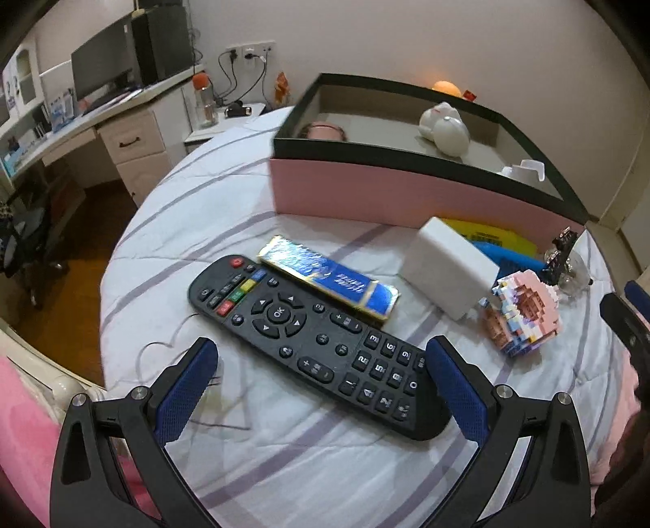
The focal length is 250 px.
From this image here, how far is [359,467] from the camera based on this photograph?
8.3cm

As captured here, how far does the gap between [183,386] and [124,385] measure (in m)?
0.07

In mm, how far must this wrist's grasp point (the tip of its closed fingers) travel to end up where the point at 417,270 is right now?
65

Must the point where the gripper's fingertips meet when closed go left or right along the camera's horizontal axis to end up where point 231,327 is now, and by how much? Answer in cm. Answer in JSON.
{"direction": "left", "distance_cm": 4.1}

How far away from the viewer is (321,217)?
17.3 cm

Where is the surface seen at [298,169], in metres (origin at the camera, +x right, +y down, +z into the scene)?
(-0.012, -0.061, 0.148)

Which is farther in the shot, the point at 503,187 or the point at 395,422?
the point at 503,187

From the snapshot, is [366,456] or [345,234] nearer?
[366,456]

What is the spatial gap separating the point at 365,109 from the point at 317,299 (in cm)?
29.1

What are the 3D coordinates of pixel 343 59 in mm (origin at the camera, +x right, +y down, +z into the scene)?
(117, -972, 871)

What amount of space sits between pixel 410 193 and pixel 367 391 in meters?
0.12

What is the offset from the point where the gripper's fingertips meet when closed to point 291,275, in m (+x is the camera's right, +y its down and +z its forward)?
(-0.014, -0.030, 0.001)

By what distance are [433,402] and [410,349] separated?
1.11 inches

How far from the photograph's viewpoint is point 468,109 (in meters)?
0.26

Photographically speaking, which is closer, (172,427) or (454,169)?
(172,427)

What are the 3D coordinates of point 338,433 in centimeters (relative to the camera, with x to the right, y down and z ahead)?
(0.9, 7.4, 9.3)

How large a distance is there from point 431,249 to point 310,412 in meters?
0.10

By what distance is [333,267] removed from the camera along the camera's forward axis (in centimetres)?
13.2

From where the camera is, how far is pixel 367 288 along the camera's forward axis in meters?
0.12

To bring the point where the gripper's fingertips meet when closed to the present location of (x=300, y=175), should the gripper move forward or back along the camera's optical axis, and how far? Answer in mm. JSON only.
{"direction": "forward", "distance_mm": 20}

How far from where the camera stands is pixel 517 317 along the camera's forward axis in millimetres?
106

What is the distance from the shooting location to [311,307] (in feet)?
0.40

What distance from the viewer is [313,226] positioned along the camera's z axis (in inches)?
6.57

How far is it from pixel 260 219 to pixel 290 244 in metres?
0.04

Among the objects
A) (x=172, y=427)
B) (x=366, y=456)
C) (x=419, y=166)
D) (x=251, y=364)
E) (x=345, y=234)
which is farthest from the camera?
(x=345, y=234)

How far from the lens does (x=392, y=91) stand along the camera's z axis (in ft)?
0.88

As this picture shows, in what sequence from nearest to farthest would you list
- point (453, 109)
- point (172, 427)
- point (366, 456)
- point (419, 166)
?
point (172, 427)
point (366, 456)
point (419, 166)
point (453, 109)
